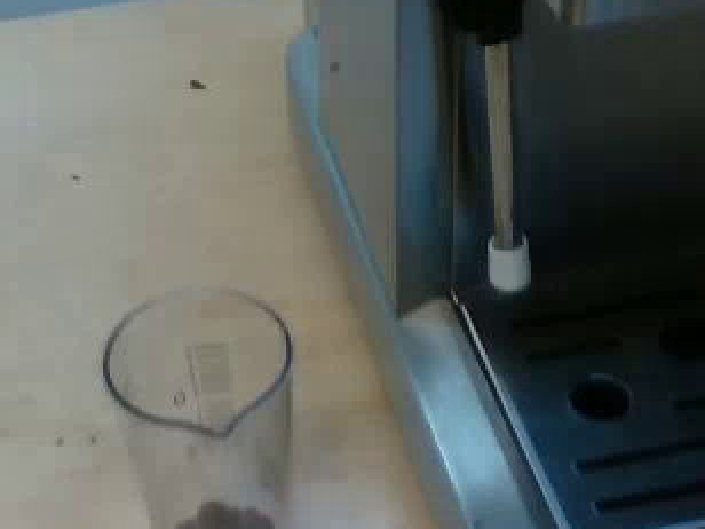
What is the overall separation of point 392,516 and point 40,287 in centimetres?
18.3

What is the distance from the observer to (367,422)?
49.9 centimetres

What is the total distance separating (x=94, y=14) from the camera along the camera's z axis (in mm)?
701

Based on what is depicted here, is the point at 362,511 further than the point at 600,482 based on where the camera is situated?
Yes

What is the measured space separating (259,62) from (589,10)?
40.1 centimetres

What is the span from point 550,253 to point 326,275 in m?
0.120

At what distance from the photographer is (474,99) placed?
415mm

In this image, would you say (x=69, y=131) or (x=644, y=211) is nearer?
(x=644, y=211)

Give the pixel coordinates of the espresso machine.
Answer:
(642, 99)

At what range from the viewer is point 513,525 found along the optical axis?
39.8 centimetres

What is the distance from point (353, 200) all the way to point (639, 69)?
0.123 m

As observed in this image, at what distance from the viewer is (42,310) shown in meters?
0.547

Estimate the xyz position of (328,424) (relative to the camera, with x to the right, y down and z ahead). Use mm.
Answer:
(-9, 58, 499)

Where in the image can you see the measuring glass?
(202, 466)

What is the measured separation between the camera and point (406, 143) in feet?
1.410

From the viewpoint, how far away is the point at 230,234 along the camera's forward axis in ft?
1.896

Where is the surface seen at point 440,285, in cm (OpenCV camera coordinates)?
(2.9, 0.7, 46.4)

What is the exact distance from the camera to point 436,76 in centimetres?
41.4

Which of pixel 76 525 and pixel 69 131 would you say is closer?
pixel 76 525
